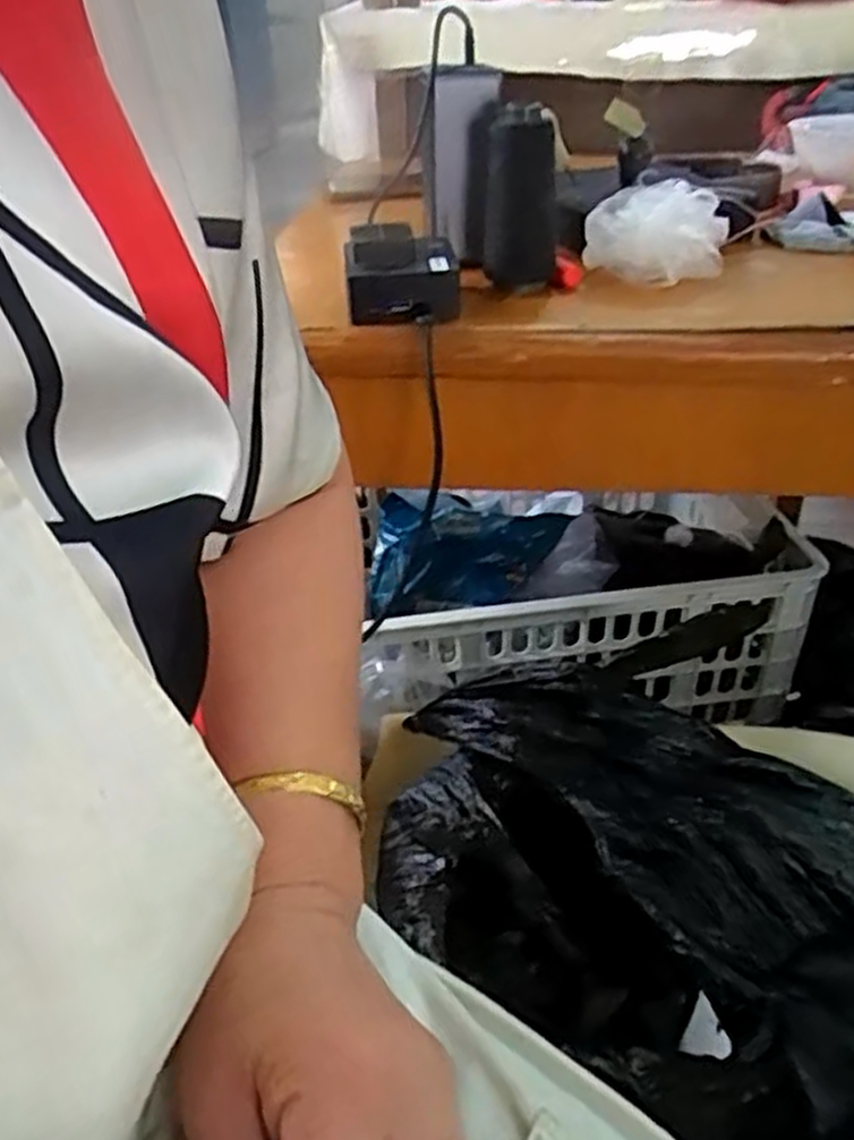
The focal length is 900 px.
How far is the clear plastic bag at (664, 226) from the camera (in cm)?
61.7
